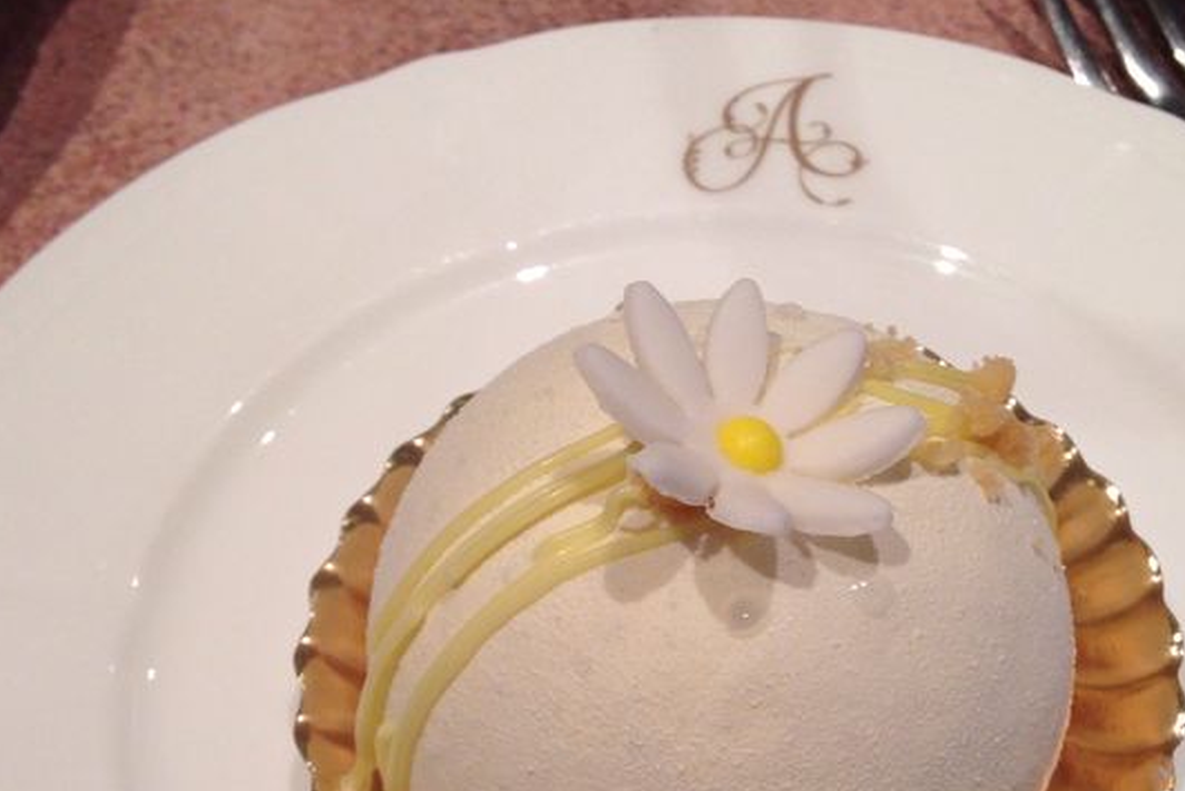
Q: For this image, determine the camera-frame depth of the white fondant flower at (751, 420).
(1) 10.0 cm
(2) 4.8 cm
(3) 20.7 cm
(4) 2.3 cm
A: (3)
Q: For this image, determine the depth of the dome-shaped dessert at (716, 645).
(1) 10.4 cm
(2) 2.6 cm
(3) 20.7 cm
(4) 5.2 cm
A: (3)
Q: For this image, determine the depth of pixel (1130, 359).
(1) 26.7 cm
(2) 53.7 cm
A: (1)
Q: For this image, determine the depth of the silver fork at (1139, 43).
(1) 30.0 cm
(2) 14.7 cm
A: (1)
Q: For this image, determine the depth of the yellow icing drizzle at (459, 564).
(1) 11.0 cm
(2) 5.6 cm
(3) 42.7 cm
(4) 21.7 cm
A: (4)
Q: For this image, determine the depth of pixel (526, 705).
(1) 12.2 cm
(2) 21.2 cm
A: (2)
